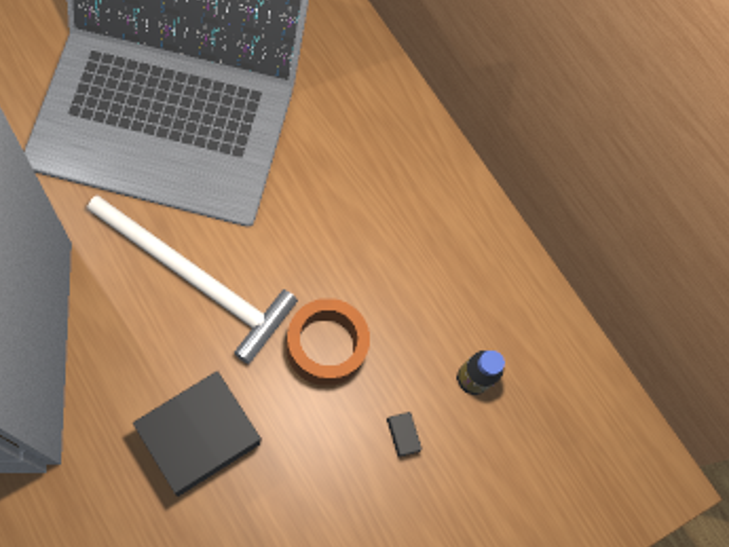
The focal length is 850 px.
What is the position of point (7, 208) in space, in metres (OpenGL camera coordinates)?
(-0.365, 0.067, -0.834)

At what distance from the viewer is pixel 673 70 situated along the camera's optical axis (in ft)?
3.84

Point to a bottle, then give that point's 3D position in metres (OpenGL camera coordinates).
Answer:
(480, 372), at (0.143, -0.127, -1.089)

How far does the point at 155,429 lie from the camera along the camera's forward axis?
103.4 cm

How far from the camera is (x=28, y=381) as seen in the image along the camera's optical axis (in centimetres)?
89.8

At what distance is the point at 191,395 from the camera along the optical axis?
1.05m

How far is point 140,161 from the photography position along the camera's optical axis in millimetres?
1198

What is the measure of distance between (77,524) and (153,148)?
0.53 metres

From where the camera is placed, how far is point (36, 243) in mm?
954

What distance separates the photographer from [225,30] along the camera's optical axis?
121.7cm

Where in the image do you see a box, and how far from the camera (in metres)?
[197,434], 1.040 metres

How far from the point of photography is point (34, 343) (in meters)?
0.93

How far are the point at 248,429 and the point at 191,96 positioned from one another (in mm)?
508

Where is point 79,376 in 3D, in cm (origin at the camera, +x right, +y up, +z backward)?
(-38.3, -13.8, -109.2)
